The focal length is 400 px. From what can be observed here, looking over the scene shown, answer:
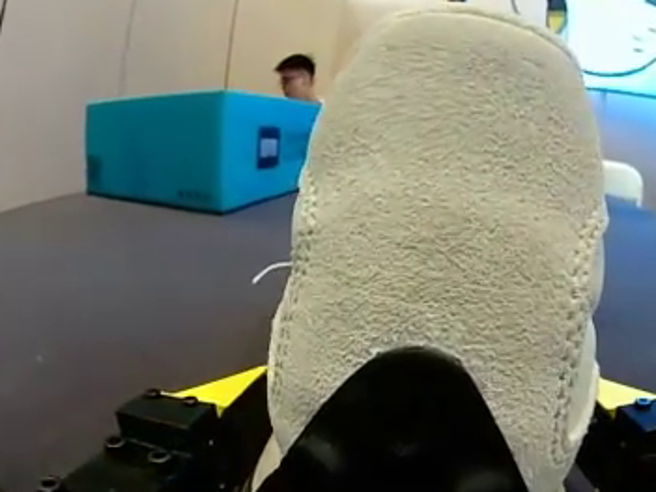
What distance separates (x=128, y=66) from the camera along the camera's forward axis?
1.755 meters

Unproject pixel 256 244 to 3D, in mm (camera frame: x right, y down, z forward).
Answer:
(-64, -1, 350)

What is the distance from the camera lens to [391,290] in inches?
2.40

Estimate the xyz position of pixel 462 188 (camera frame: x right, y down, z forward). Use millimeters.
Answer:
(21, -9, 58)

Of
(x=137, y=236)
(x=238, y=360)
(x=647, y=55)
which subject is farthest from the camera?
(x=647, y=55)

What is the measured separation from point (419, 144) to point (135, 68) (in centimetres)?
224.7

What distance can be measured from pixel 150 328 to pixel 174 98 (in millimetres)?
334

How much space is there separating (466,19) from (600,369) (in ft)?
0.594

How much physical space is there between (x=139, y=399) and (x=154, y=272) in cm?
21.8

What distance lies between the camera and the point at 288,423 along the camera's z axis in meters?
0.066

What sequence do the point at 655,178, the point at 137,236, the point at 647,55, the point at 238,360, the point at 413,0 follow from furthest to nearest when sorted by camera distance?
1. the point at 413,0
2. the point at 655,178
3. the point at 647,55
4. the point at 137,236
5. the point at 238,360

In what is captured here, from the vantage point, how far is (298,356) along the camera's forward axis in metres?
0.066

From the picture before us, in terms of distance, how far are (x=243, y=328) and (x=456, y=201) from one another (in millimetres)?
172

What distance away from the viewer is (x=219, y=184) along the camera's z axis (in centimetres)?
44.2

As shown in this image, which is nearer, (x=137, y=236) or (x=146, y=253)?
(x=146, y=253)

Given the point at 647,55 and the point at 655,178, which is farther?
the point at 655,178

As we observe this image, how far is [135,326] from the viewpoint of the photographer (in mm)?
200

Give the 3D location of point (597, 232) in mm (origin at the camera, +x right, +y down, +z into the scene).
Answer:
(45, -2, 56)

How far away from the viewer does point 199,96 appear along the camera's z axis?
0.419m

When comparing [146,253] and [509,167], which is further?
[146,253]

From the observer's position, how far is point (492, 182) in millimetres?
57

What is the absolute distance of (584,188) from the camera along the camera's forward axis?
5.5 cm

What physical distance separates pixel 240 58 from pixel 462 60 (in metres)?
2.651
